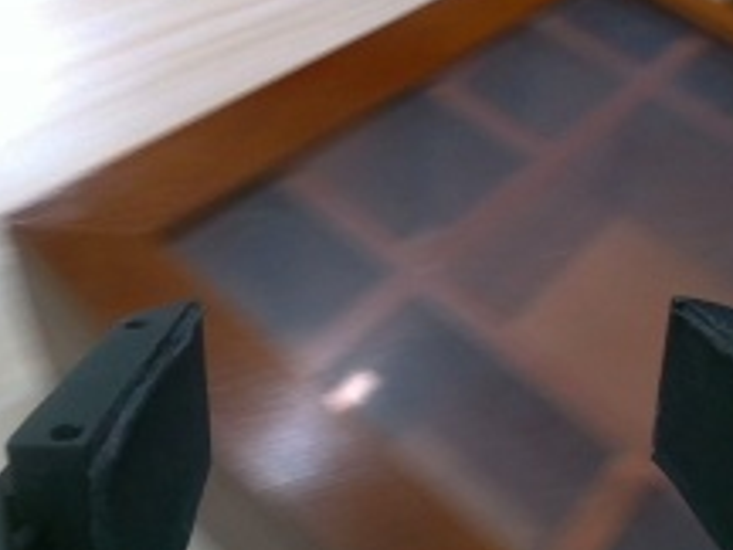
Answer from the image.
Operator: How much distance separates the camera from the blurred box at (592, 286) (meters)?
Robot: Roughly 0.190 meters.
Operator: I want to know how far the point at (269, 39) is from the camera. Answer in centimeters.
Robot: Close to 32.0 centimeters.
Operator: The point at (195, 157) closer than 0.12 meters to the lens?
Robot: no
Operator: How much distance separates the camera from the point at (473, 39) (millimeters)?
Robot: Its depth is about 245 millimeters.
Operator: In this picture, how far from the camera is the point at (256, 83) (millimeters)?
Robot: Estimated at 300 millimeters.
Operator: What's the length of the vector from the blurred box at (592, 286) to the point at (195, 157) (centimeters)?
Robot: Close to 10.6 centimeters.
